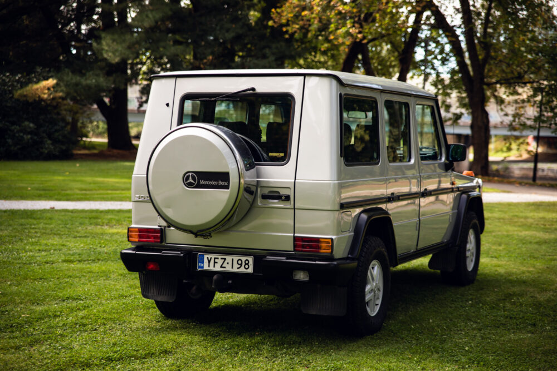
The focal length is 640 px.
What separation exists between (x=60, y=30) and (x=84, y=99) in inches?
168

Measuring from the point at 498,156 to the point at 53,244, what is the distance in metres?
66.7

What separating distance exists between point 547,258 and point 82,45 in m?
27.5

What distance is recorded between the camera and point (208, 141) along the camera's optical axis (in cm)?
458

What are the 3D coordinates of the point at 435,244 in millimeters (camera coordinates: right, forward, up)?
(1650, 6664, -619)

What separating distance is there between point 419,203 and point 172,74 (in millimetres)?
2650

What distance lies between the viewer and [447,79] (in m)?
29.2

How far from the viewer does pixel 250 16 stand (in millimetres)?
32125

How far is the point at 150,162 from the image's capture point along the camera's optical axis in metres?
4.77

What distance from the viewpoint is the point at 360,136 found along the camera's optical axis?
17.0 ft

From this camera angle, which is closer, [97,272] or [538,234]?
[97,272]

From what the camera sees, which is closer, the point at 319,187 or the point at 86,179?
the point at 319,187

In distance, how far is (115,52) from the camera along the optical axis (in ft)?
91.0

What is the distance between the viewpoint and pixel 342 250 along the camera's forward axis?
475 cm

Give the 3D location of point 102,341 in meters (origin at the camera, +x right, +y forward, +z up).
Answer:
(-1.36, 4.91, -1.21)

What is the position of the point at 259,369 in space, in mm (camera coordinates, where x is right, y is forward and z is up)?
(-132, 4375, -1266)

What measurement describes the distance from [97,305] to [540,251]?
6708mm

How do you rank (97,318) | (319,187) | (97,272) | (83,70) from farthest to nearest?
(83,70), (97,272), (97,318), (319,187)

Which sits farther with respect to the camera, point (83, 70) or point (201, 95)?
point (83, 70)

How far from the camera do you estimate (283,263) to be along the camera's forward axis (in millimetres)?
4668

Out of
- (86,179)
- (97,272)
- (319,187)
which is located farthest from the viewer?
(86,179)

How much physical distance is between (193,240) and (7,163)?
24937 mm

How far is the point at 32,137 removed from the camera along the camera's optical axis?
30406 millimetres
